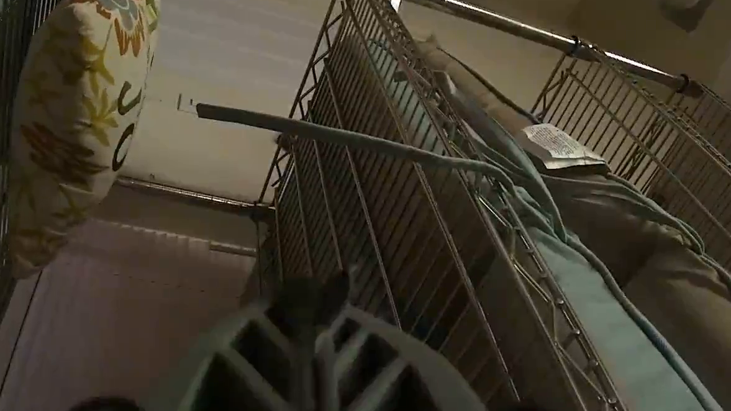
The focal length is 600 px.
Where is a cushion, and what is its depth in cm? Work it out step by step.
Position in the image: (74, 126)
Endpoints: (15, 105), (133, 131)
Size in the image = √((133 - 15)² + (131 - 105)²) = 121 px
Physical size ≈ 10.5 cm
Distance = focal length · physical size / size in the image = 600 · 10.5 / 121 = 52.1 cm
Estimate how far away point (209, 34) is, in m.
1.789
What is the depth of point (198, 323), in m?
0.975
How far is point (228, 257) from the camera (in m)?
1.127
